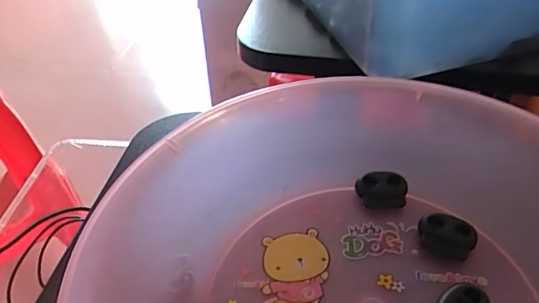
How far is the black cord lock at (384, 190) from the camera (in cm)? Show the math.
Edge pixels: (355, 190), (407, 190)
Physical size ≈ 2.3 cm
Size in pixels = 407 - 355 = 52 px
Focal length ≈ 480 px
Distance from the camera = focal length · physical size / size in pixels = 480 · 2.3 / 52 = 21.2 cm
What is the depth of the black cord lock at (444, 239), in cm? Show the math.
Edge pixels: (418, 223), (475, 247)
Physical size ≈ 2.4 cm
Size in pixels = √((475 - 418)² + (247 - 223)²) = 62 px
Distance from the camera = focal length · physical size / size in pixels = 480 · 2.4 / 62 = 18.6 cm
